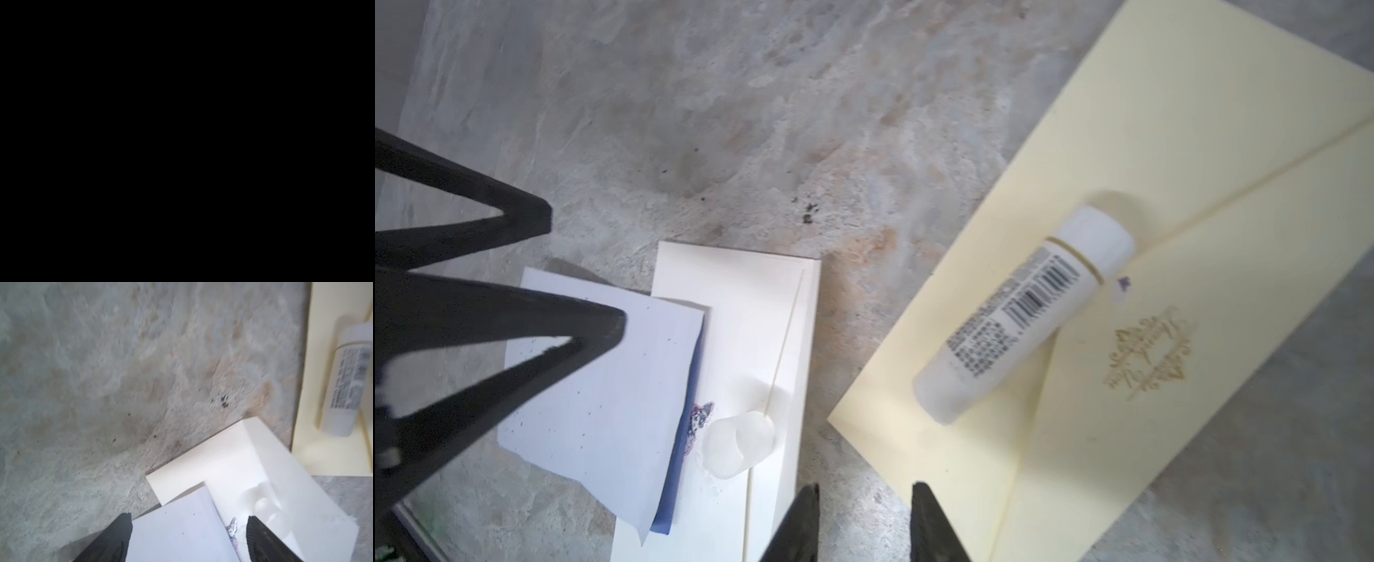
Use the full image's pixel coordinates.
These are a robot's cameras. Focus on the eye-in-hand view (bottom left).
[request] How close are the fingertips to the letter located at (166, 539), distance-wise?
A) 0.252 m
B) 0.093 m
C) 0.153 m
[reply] B
